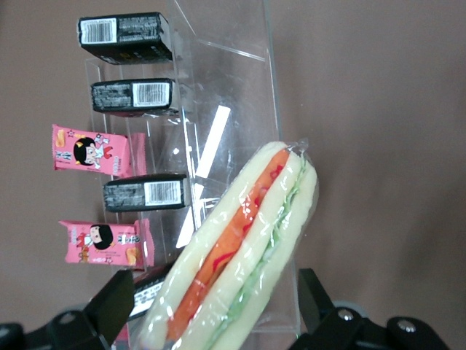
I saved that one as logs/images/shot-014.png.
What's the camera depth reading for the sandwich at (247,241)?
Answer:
Approximately 15.7cm.
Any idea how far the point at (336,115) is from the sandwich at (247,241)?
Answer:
roughly 25.3cm
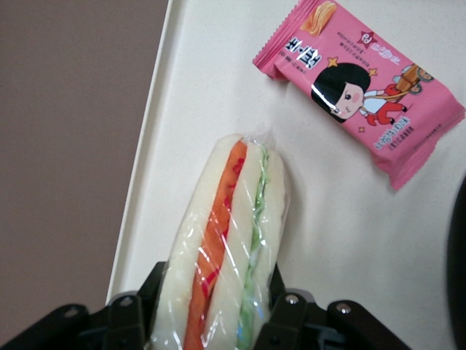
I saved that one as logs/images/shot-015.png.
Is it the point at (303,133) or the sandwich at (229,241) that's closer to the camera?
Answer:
the sandwich at (229,241)
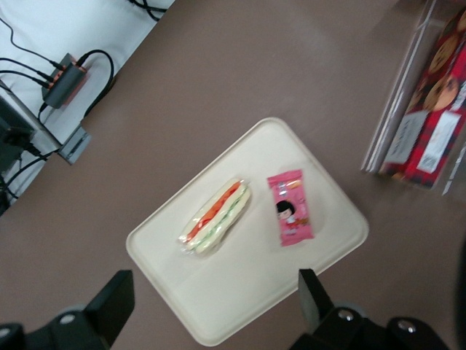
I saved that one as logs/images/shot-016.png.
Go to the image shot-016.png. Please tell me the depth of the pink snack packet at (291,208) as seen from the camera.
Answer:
Roughly 45.2cm from the viewpoint.
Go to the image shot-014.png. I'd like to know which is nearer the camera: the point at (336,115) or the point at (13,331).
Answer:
The point at (13,331), by the look of it.
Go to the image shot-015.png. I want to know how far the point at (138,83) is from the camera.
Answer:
I'd say 23.9cm.
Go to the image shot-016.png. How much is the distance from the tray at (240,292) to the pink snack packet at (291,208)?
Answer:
Approximately 19.1cm.
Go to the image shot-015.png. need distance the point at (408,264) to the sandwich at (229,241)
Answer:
About 13.0cm.
